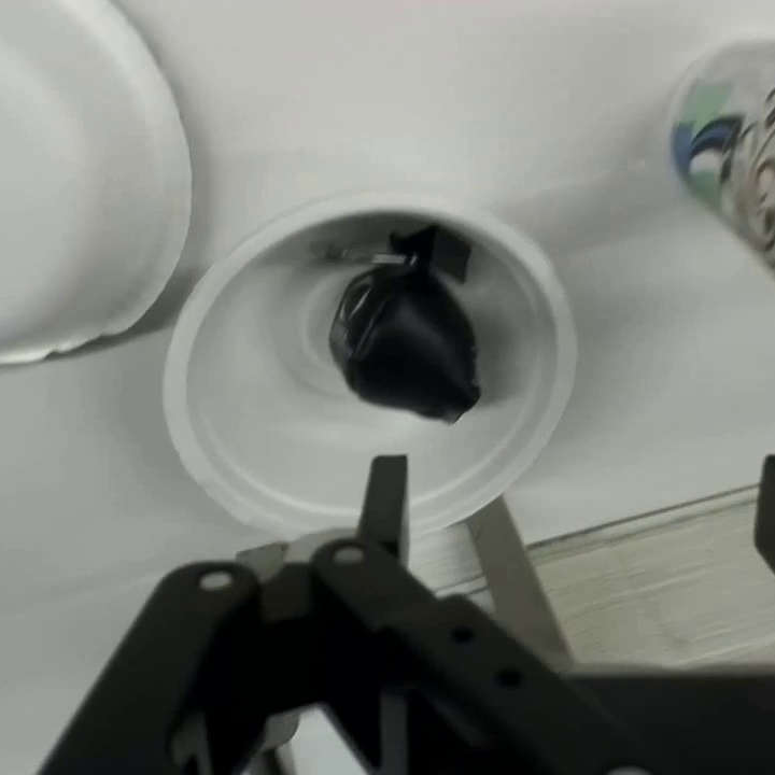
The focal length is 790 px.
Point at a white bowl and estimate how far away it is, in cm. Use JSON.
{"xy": [278, 434], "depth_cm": 34.2}
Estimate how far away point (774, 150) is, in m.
0.228
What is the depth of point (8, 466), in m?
0.333
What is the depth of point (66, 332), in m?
0.275
